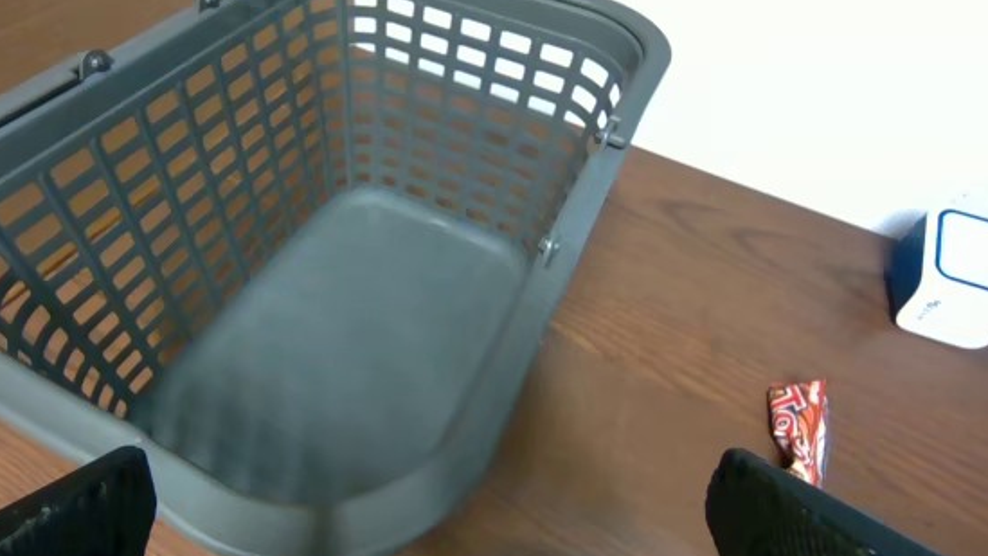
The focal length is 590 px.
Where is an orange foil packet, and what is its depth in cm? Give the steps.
Location: (796, 400)
Edge pixels: (772, 433), (826, 433)
Apparent size = 826 − 772 = 54 px
Actual size ≈ 4.3 cm
Distance = focal length × actual size ÷ apparent size = 590 × 4.3 ÷ 54 = 47.0 cm
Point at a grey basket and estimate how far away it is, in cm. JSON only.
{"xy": [220, 254], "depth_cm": 50.7}
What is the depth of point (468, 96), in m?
0.517
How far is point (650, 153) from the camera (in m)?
0.762
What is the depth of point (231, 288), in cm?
52.7
